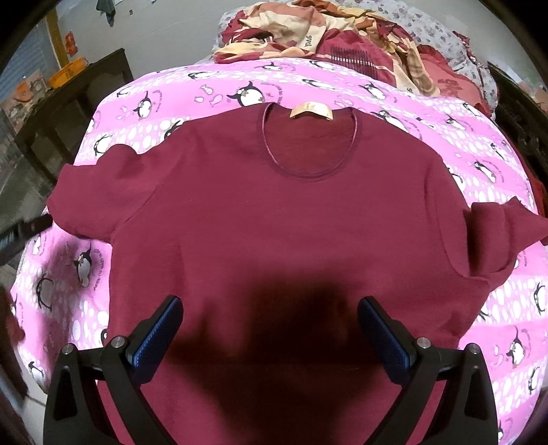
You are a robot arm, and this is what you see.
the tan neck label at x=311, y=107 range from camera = 19.6 cm
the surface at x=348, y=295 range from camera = 14.9 cm
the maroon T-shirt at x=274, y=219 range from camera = 18.3 cm
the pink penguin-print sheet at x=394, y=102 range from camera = 26.5 cm
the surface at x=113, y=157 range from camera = 20.4 cm
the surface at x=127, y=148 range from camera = 21.4 cm
